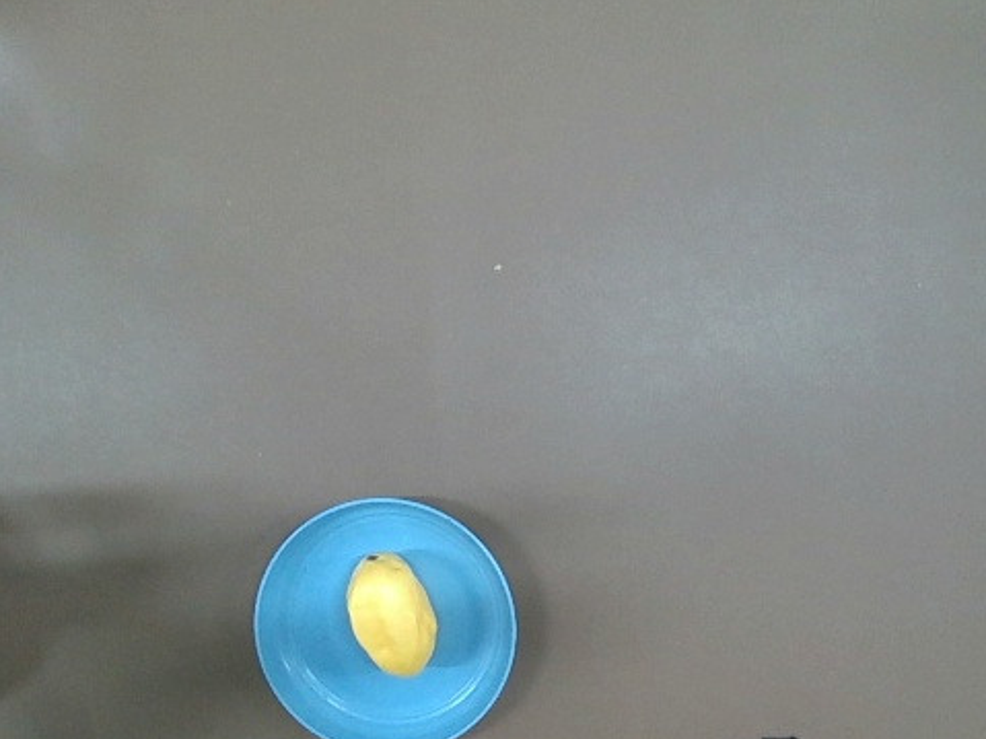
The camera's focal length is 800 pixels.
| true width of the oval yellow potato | 5.5cm |
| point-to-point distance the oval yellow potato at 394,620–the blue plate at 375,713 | 11.0cm |
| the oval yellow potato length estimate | 9.0cm |
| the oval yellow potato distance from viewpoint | 54.6cm |
